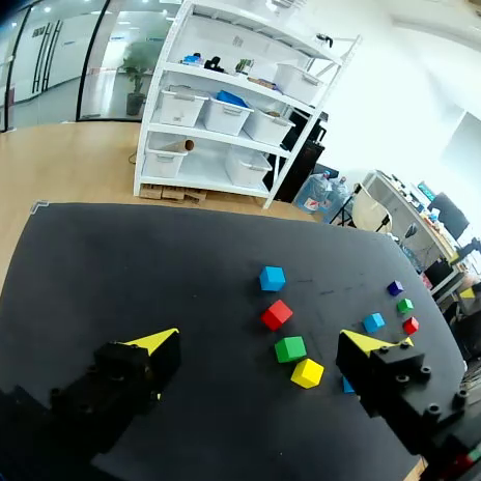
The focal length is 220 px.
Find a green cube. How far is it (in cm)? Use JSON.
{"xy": [288, 347], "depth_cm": 27.2}
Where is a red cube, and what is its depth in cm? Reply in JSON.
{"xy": [277, 313], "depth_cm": 30.3}
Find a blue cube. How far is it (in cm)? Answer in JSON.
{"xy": [273, 279], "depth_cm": 34.7}
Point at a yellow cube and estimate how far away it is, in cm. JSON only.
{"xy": [307, 373], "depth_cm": 25.3}
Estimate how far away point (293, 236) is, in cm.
50.3
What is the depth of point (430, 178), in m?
2.224
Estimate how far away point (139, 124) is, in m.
2.191
